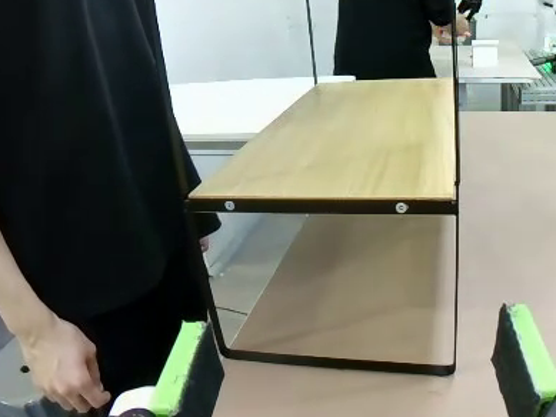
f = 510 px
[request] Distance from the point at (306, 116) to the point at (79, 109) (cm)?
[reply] around 24.9 cm
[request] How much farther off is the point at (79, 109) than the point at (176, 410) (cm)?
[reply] around 40.9 cm
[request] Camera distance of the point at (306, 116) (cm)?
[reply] around 56.4 cm
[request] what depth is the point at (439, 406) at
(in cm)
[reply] around 36.4 cm
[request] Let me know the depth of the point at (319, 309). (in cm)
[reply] around 51.0 cm
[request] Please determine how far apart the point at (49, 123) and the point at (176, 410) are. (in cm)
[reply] around 45.9 cm
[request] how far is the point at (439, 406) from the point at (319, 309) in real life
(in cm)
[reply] around 17.5 cm
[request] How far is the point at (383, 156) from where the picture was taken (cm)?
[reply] around 41.7 cm
